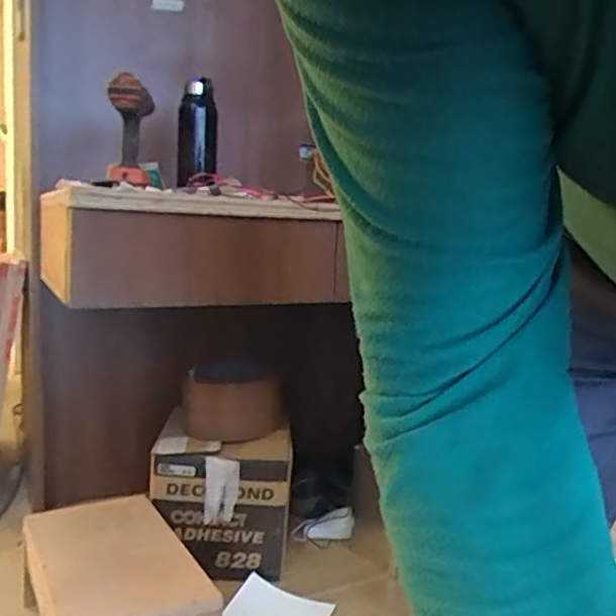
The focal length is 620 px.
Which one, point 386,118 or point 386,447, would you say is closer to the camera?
point 386,118

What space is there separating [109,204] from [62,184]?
10.3cm

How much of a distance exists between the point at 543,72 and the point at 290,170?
1.423 meters

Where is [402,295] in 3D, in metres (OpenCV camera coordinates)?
(0.041, -0.005, 0.266)

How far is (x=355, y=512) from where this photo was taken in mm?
1358

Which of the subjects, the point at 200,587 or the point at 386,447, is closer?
the point at 386,447

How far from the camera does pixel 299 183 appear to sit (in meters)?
1.645

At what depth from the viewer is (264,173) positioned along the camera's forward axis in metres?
1.549

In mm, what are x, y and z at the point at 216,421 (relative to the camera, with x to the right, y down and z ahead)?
(-186, 231, 1251)

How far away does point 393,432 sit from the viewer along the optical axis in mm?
287

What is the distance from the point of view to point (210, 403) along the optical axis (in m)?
1.269

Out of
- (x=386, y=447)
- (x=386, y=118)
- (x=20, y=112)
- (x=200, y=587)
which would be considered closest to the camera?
(x=386, y=118)

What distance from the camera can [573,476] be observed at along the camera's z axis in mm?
278

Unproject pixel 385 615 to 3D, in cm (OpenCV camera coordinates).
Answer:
(14.1, 56.1, 112.4)

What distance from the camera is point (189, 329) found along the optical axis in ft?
5.253

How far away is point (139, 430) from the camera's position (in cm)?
155.6

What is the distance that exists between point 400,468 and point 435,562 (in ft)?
0.141

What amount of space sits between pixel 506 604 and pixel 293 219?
0.814 meters

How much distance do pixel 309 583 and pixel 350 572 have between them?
0.300 ft

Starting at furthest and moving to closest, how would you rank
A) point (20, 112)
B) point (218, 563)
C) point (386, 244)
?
point (20, 112), point (218, 563), point (386, 244)

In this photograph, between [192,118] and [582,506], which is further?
[192,118]

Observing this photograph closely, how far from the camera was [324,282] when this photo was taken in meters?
1.076

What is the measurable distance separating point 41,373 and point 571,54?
1.229 metres
